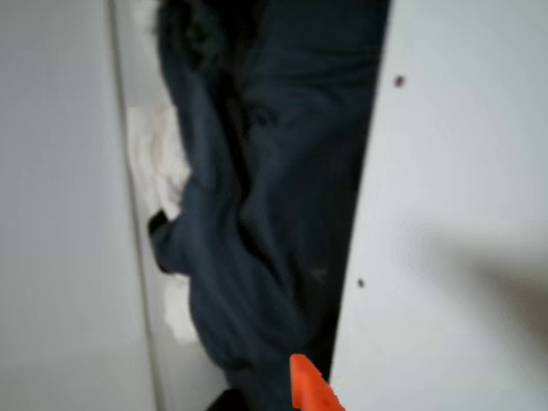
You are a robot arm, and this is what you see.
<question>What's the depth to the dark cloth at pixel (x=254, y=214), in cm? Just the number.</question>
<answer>41.4</answer>
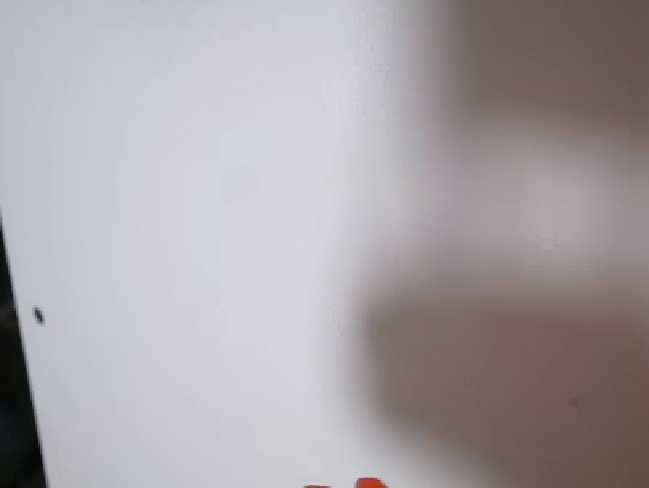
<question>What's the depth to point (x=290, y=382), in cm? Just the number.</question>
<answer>16.2</answer>
